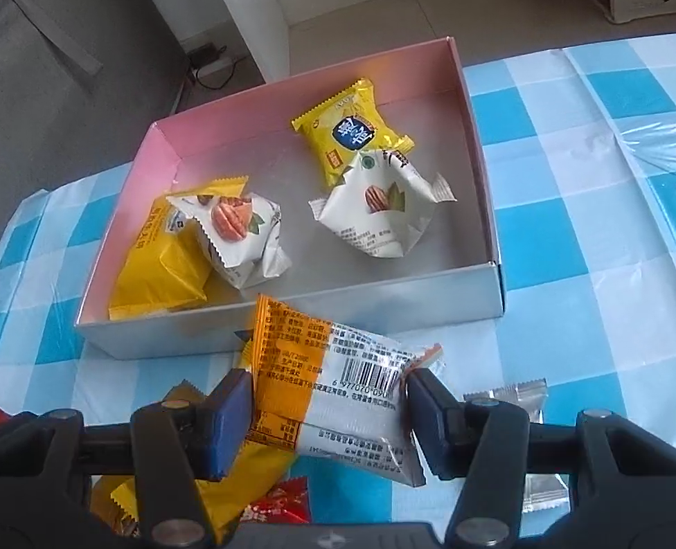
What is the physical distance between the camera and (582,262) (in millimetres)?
256

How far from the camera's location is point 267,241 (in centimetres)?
29.3

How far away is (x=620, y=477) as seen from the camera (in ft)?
0.21

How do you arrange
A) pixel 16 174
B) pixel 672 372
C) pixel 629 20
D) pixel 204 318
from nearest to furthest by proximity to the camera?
pixel 672 372 < pixel 204 318 < pixel 16 174 < pixel 629 20

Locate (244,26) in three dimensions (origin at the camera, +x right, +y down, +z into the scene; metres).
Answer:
(-0.164, -0.438, 0.828)

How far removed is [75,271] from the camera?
1.299 feet

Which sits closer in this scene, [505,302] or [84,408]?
[505,302]

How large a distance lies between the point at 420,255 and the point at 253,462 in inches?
5.74

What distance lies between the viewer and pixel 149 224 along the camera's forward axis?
321 mm

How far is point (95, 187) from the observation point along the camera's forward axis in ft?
1.51

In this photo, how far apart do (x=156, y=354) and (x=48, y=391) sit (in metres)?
0.11

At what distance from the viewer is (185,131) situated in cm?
40.9

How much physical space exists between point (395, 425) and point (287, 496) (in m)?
0.12

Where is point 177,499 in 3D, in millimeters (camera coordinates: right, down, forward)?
(-22, 31, 64)

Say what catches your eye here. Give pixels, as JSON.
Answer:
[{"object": "silver packet", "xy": [517, 401]}]

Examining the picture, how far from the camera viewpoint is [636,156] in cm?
27.9

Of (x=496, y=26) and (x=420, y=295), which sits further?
(x=496, y=26)

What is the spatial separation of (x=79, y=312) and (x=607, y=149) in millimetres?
353
